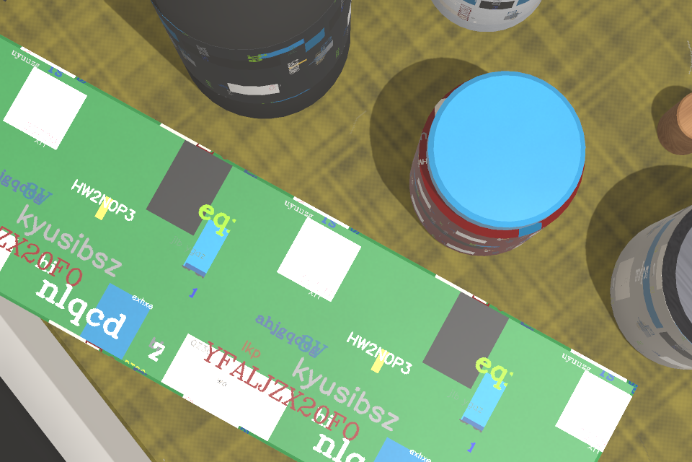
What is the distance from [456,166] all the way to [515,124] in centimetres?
2.7

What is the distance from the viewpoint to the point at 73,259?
0.375 meters

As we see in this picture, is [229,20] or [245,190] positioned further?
[229,20]

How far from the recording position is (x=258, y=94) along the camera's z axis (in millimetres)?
639

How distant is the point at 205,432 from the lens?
27.10 inches

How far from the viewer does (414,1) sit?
0.705m

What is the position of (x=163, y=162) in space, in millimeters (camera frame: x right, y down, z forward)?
(-43, -16, 377)

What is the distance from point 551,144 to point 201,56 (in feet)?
0.433

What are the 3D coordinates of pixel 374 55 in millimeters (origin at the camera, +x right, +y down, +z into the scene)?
(13, -77, 703)

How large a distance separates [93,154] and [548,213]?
0.245 metres

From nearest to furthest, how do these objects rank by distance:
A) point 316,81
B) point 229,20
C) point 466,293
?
point 466,293
point 229,20
point 316,81

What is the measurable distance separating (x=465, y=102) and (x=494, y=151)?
0.068 feet

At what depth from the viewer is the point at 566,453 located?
0.371m

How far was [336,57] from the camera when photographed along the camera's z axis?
2.147ft

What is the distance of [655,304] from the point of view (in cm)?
59.5

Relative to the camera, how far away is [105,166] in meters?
0.377

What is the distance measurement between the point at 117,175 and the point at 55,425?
1170mm

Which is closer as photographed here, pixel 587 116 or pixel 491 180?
pixel 491 180

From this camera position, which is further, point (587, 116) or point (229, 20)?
point (587, 116)

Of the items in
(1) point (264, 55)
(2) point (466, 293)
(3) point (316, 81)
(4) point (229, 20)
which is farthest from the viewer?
(3) point (316, 81)

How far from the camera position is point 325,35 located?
0.588 meters

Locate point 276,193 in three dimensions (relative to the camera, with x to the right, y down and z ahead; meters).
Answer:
(-0.016, -0.009, 0.377)

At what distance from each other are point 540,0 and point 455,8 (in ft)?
0.127
